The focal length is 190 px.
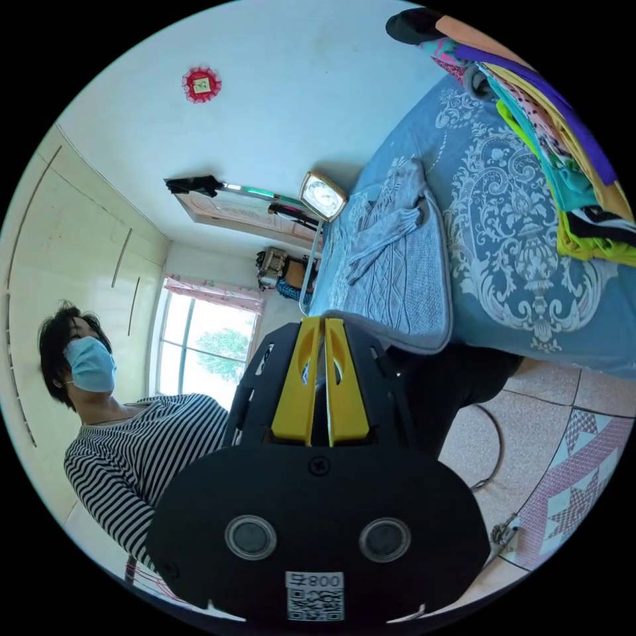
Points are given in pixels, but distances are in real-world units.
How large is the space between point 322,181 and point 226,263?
125.18 inches

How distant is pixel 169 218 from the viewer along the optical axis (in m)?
2.344

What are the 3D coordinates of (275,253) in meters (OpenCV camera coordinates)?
(-0.790, -1.241, 3.105)

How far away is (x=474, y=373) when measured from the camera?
334mm

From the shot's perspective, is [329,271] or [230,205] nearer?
[329,271]

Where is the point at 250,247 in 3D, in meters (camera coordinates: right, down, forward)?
(-1.349, -1.468, 3.274)

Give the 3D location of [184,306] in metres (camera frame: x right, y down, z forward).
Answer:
(-3.197, -0.400, 3.669)

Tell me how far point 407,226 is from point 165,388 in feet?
18.732

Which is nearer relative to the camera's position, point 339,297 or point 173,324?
point 339,297

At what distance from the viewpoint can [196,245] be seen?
3.437 metres

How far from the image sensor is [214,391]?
3984 mm

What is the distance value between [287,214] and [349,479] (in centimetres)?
214.9

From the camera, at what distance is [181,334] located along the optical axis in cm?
370.7

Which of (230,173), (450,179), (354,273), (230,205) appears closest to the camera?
(450,179)

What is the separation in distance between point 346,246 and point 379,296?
2.230 ft

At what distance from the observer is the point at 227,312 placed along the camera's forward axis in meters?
3.921

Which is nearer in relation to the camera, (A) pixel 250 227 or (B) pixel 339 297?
(B) pixel 339 297

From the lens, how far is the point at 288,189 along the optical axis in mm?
1545

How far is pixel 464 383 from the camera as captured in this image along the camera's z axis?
0.331m

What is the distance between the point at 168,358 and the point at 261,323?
2.635 metres

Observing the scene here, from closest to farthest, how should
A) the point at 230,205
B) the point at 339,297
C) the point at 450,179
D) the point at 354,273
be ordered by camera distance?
the point at 450,179
the point at 354,273
the point at 339,297
the point at 230,205

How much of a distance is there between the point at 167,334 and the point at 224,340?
154.8 centimetres

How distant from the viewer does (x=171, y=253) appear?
3330mm
